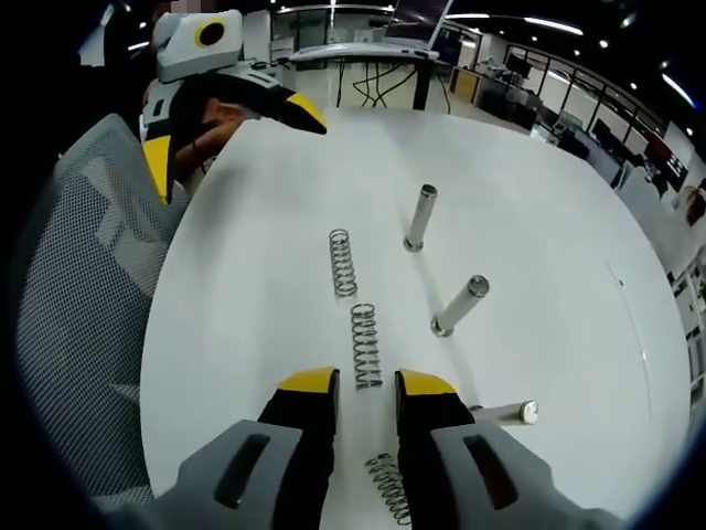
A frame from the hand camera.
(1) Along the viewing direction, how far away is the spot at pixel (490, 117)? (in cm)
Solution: About 297.2 cm.
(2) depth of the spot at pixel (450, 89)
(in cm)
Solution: About 335.6 cm.
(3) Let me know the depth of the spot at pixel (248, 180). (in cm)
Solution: About 24.4 cm.
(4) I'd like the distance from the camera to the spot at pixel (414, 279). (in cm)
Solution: About 17.3 cm.
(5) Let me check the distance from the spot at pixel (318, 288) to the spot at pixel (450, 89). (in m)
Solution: About 5.107 m.
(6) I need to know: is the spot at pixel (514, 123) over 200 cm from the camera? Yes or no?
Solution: Yes.
